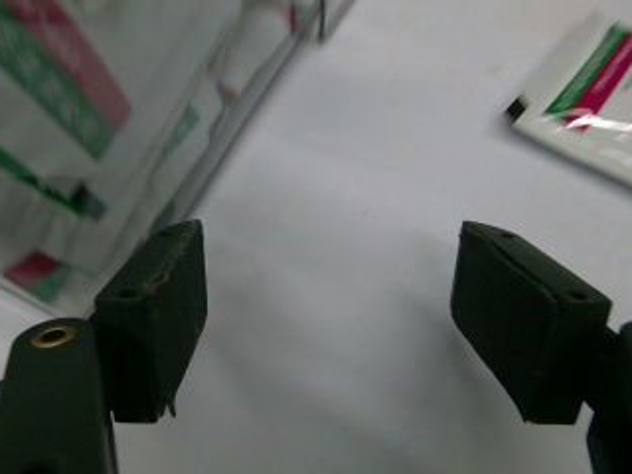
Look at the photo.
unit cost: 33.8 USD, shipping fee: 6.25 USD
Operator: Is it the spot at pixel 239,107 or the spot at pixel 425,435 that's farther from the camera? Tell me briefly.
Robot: That would be the spot at pixel 239,107.
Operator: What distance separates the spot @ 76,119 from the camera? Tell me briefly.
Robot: It's 7.6 centimeters away.
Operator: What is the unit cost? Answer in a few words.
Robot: 33.8 USD
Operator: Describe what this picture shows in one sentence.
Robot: Two dark gripper fingers are open over a white surface, with a clear container of white, green and red packets on the left and another such packet on the right.
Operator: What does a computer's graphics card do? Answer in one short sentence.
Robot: It produces the images that are shown on the screen.
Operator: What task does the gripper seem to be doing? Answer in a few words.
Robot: Picking up or sorting small packets
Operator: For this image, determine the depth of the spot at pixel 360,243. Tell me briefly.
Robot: The camera is 12.6 centimeters from the spot at pixel 360,243.
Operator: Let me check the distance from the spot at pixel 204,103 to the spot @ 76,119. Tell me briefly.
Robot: About 4.4 centimeters apart.
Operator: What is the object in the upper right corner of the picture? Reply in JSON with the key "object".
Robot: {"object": "white packet with green and dark pink stripes"}
